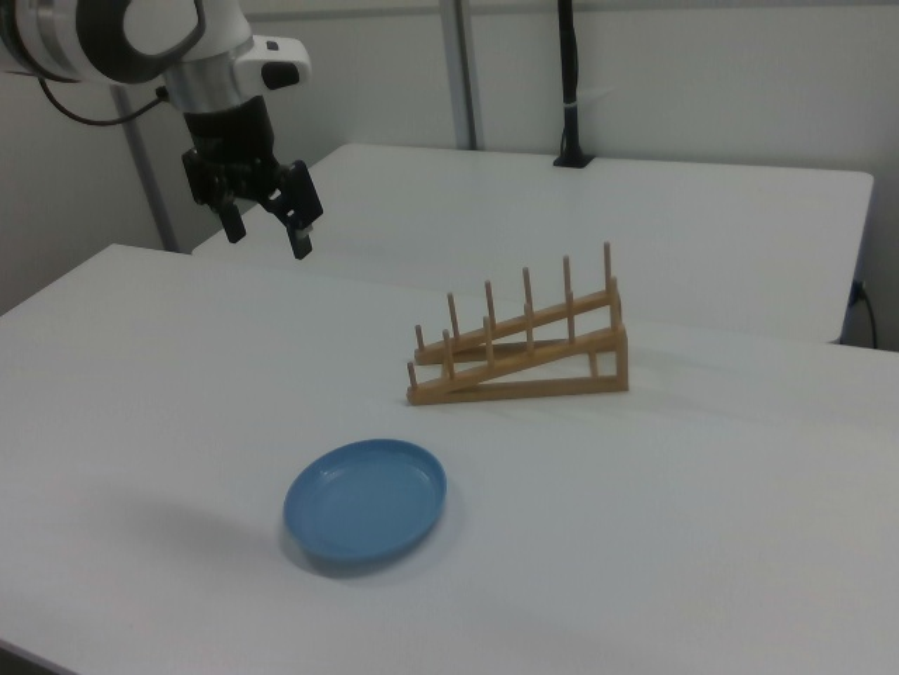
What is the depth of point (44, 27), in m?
0.641
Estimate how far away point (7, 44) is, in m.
0.675
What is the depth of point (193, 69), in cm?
73.1
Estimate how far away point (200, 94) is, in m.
0.745
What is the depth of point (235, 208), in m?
0.900
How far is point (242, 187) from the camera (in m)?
0.827
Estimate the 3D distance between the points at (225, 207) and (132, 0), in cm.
28.2
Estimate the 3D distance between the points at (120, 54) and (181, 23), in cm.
5.8
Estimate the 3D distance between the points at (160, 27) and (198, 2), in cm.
5.0
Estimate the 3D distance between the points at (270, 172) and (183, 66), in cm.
12.5
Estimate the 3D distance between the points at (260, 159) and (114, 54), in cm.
18.6
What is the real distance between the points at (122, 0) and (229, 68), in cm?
12.5
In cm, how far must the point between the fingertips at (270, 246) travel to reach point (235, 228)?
4.6
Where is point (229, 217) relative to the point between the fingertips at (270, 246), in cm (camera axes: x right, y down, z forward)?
-4.3, -3.1, 0.0
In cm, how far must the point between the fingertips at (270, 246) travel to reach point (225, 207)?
6.1
